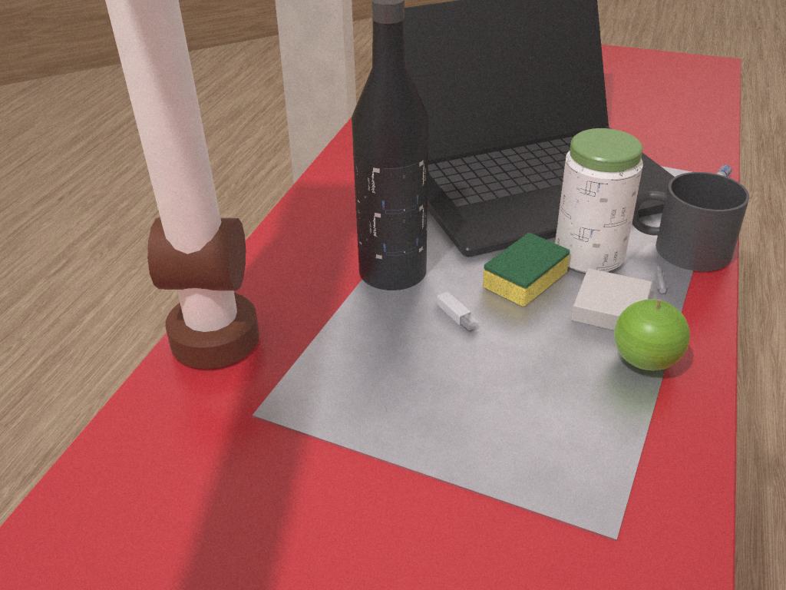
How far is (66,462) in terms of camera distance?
71.3cm

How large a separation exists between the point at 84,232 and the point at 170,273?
80.98 inches

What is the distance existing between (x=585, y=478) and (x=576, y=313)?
0.684 ft

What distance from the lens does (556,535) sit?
2.122 ft

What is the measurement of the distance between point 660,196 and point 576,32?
338 mm

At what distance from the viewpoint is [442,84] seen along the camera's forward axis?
109.1 cm

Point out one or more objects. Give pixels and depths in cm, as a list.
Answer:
- plug (457, 310): 84.8 cm
- mug (697, 227): 88.6 cm

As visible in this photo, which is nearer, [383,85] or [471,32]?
[383,85]

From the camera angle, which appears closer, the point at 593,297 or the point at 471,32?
the point at 593,297

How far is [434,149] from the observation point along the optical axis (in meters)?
1.10

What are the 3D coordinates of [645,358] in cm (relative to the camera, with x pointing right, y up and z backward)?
(23.3, -5.8, -76.0)

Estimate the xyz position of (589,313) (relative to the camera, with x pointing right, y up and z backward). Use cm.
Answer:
(19.9, -1.8, -83.8)

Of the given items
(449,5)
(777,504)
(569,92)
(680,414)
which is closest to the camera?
(680,414)

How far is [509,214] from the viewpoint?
994 millimetres

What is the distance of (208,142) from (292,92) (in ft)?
2.42

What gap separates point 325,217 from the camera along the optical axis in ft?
3.36

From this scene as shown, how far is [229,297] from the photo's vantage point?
79.1cm

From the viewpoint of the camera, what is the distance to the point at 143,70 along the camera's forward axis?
62.2 cm
